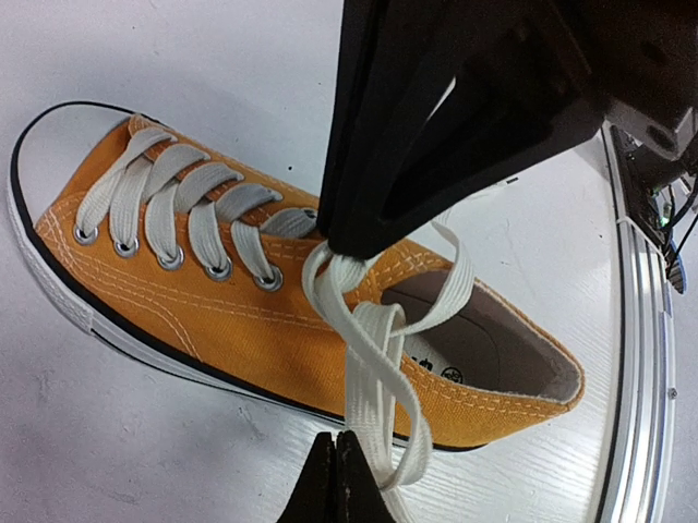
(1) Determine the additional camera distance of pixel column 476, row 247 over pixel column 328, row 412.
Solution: 3.8 in
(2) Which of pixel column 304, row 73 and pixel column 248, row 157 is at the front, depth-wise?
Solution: pixel column 248, row 157
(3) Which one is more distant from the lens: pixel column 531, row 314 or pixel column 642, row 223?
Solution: pixel column 642, row 223
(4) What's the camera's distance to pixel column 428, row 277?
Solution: 4.6 in
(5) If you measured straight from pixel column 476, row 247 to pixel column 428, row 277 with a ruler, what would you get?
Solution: 4.7 in
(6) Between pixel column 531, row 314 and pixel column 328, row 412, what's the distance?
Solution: 6.2 in
